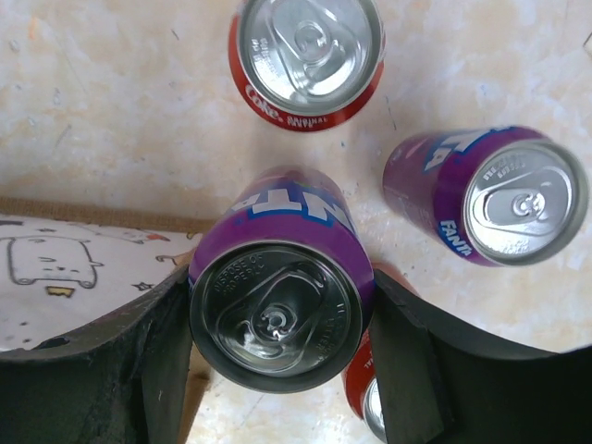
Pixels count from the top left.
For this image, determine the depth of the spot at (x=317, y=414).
The depth of the spot at (x=317, y=414) is 0.303 m.
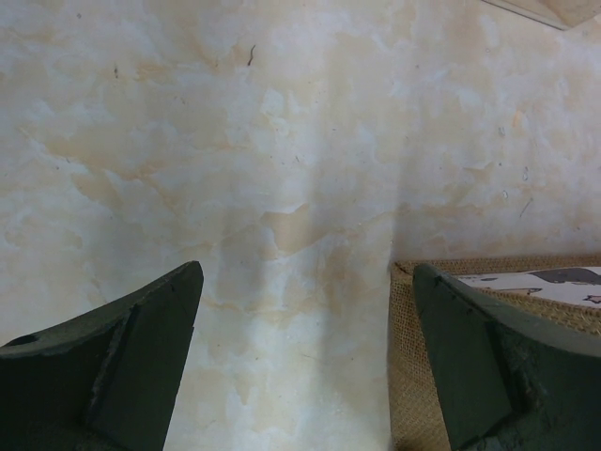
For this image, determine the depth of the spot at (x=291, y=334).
The depth of the spot at (x=291, y=334) is 0.230 m.
